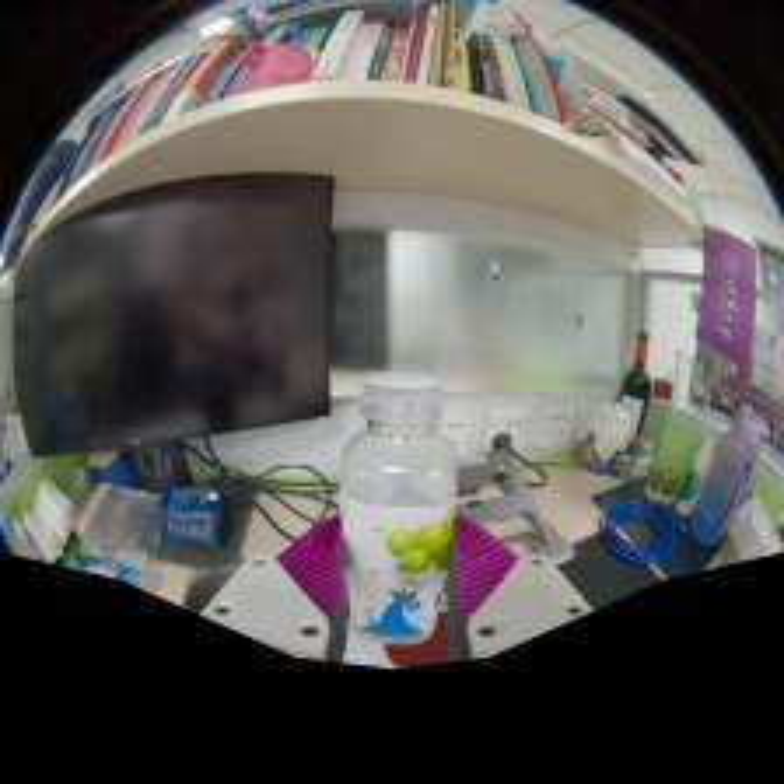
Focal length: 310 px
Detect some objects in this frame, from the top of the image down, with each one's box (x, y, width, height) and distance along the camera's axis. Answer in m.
dark wine bottle: [620, 332, 31, 102], 0.473 m
blue snack packet: [161, 483, 63, 63], 0.322 m

